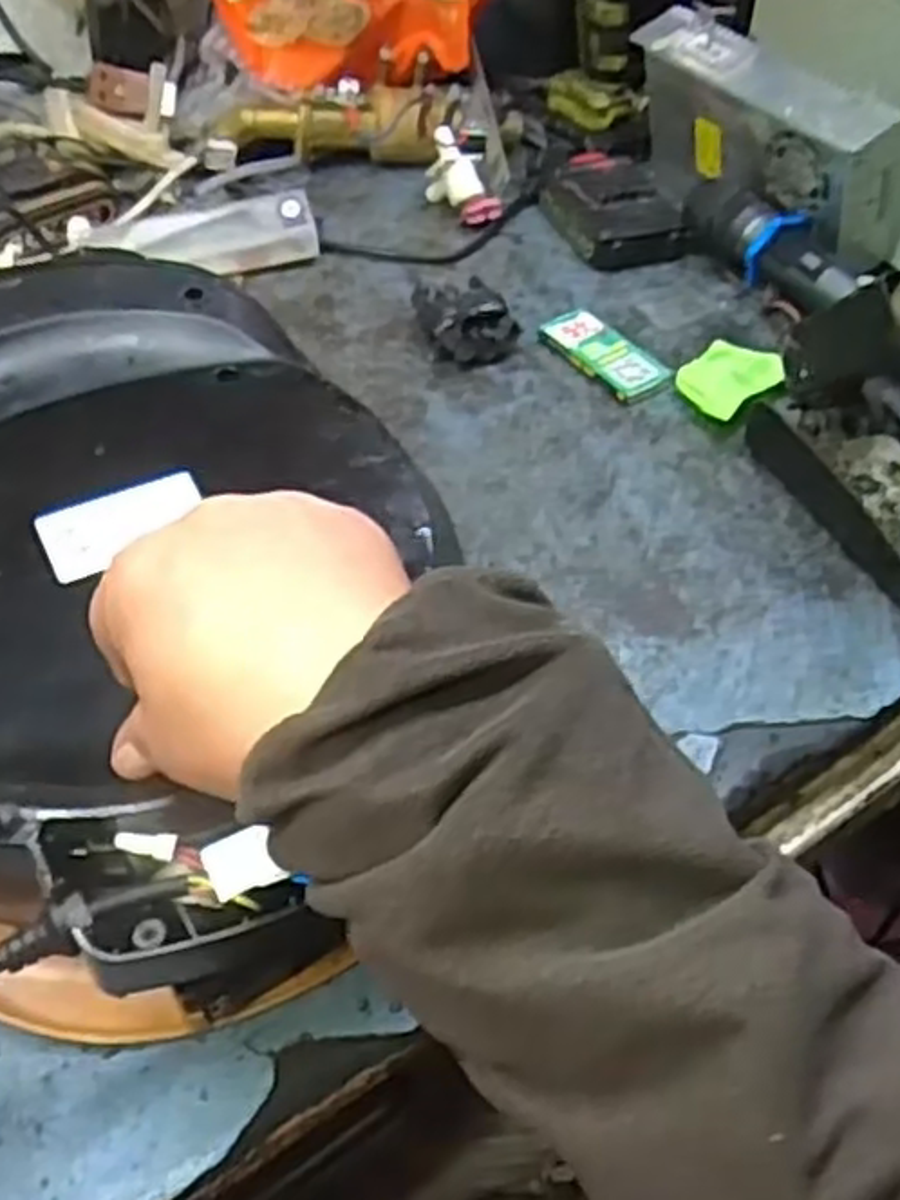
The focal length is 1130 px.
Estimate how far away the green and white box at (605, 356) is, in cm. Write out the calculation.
Opposite edges: (555, 317), (655, 392)
Real size ≈ 8.0 cm
Size in the image = √((655 - 555)² + (392 - 317)²) = 125 px
Depth = focal length × real size / size in the image = 1130 × 8.0 / 125 = 72.3 cm
